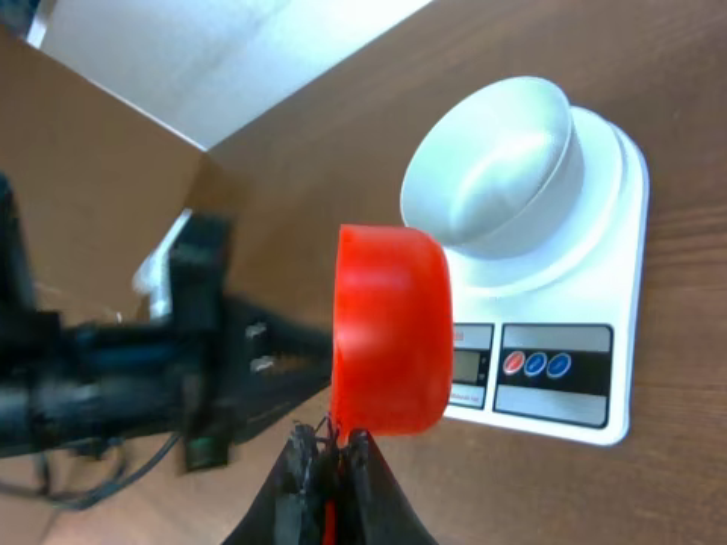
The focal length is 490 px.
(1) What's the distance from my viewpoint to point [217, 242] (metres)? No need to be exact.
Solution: Roughly 0.26 m.
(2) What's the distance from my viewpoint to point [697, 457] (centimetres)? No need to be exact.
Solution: Roughly 24 cm.
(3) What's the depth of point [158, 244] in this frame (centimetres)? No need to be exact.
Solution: Roughly 98 cm.
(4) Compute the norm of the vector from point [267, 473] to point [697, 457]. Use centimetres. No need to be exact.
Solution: Roughly 34 cm.
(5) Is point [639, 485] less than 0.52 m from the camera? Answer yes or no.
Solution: Yes.
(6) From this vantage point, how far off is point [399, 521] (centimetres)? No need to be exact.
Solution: Roughly 6 cm.
